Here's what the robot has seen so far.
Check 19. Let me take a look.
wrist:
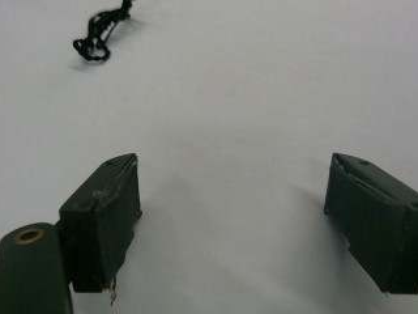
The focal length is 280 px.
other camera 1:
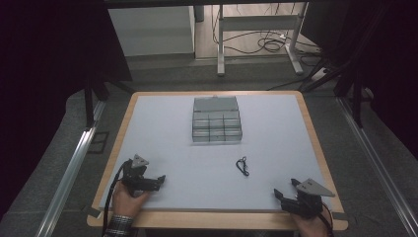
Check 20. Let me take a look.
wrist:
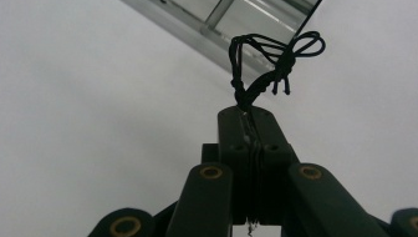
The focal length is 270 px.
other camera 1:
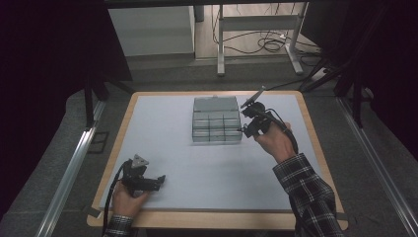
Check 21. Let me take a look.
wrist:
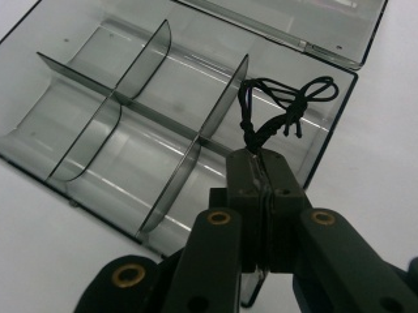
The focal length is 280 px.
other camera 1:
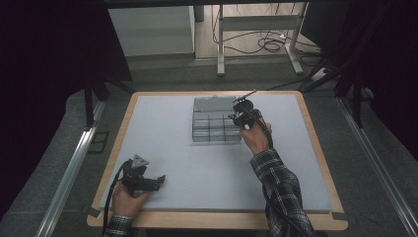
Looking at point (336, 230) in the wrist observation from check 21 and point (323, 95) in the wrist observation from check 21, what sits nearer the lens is point (336, 230) in the wrist observation from check 21.
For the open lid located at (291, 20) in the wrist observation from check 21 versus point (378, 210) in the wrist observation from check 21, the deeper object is the open lid located at (291, 20) in the wrist observation from check 21.
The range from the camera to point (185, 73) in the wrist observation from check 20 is 223 millimeters.
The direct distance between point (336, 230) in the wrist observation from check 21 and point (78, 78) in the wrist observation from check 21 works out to 176 millimeters.
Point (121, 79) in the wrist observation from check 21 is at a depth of 173 millimeters.
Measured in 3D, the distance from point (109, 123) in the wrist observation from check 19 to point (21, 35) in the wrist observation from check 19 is 116 millimeters.
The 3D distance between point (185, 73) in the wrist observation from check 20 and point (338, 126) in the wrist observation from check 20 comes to 130 millimeters.
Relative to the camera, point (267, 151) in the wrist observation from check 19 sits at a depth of 126 millimeters.
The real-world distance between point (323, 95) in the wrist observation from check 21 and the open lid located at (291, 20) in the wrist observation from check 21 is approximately 68 millimeters.
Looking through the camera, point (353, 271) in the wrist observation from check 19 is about 95 millimeters away.
